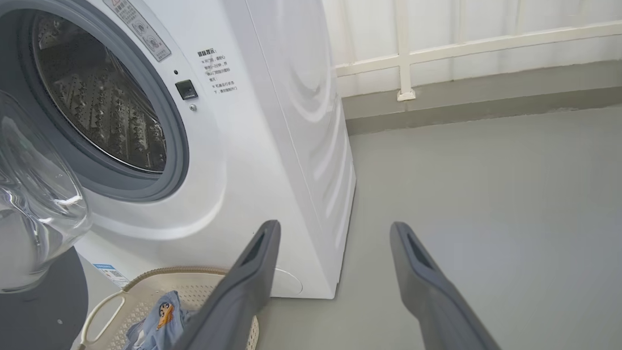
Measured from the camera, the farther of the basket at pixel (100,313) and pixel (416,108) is pixel (416,108).
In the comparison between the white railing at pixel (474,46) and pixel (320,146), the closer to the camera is pixel (320,146).
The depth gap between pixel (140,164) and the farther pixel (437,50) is 41 cm.
